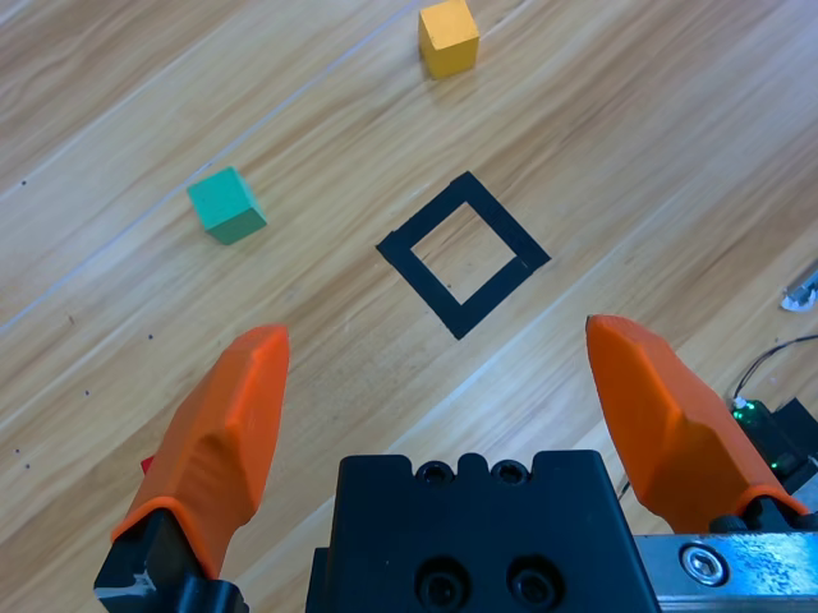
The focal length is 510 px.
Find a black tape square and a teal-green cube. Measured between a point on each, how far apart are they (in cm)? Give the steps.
Black tape square: at (467, 190), depth ≈ 42.1 cm
Teal-green cube: at (228, 211), depth ≈ 38.3 cm
Difference across the image ≈ 18.8 cm
Depth difference = 42.1 - 38.3 = 3.8 cm
Total distance = sqrt(difference across the image^2 + depth difference^2) = sqrt(18.8^2 + 3.8^2) = 19.2 cm
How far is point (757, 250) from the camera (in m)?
0.404
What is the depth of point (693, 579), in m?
0.066
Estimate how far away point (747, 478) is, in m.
0.081
